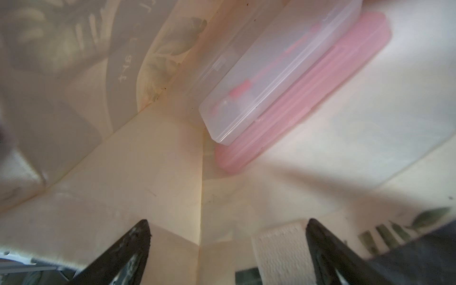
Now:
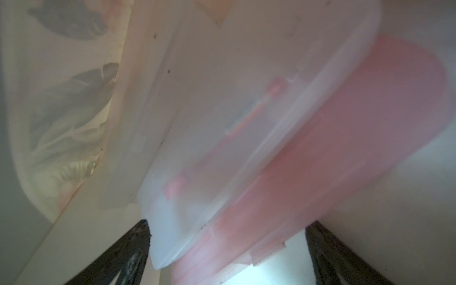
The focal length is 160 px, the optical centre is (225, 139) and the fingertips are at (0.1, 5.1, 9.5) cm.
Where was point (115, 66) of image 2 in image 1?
[205, 25]
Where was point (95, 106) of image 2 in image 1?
[186, 46]
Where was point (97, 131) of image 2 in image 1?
[175, 66]
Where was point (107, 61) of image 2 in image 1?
[205, 18]
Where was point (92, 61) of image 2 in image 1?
[202, 13]
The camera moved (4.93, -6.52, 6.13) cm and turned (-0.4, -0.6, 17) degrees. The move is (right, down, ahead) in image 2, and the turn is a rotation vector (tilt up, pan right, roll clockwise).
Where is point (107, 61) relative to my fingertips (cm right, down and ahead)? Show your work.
In image 1: (205, 18)
Lens distortion: small
Without the rotation = (205, 18) rotated by (0.4, 0.6, -17) degrees = (172, 27)
Disparity in x = 172 - 107 = 65 px
Pixels from centre = 172 - 225 = -53 px
Depth = (focal length * move right - pixels from centre * move ahead) / disparity = (160 * 4.93 - (-53) * 6.13) / 65 = (788.8 - (-324.89)) / 65 = 1113.69 / 65 = 17.1 cm
Right of the camera: about -12.6 cm
Down from the camera: about -7.8 cm
Offset = (right, down, depth) - fingertips = (-12.6, -7.8, 17.1) - (0.1, 5.1, 9.5) = (-12.7, -12.9, 7.6) cm
Would the fingertips close on that exact spot? no
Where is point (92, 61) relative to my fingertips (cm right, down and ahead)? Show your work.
In image 1: (202, 13)
Lens distortion: small
Without the rotation = (202, 13) rotated by (0.4, 0.6, -17) degrees = (167, 24)
Disparity in x = 167 - 92 = 75 px
Pixels from centre = 167 - 225 = -58 px
Depth = (focal length * move right - pixels from centre * move ahead) / disparity = (160 * 4.93 - (-58) * 6.13) / 75 = (788.8 - (-355.54)) / 75 = 1144.34 / 75 = 15.3 cm
Right of the camera: about -12.8 cm
Down from the camera: about -6.9 cm
Offset = (right, down, depth) - fingertips = (-12.8, -6.9, 15.3) - (0.1, 5.1, 9.5) = (-12.9, -12.0, 5.8) cm
Would the fingertips close on that exact spot? no
